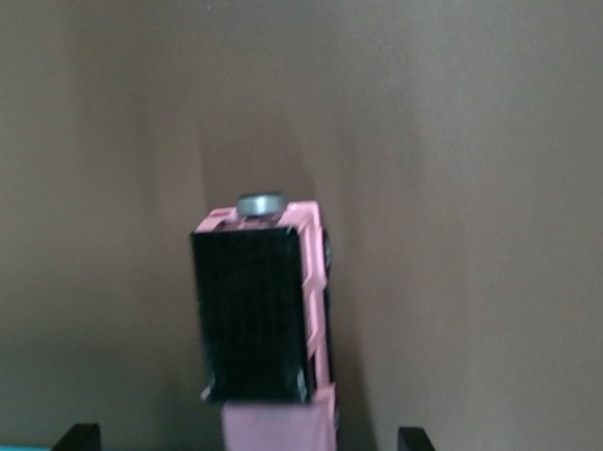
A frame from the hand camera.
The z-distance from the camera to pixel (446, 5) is 214mm.
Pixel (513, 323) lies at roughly 221mm from the camera.
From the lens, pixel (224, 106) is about 229mm away.
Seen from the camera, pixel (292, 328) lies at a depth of 179mm.
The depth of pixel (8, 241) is 249mm.
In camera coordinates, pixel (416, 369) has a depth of 228mm.
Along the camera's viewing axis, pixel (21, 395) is 256mm out.
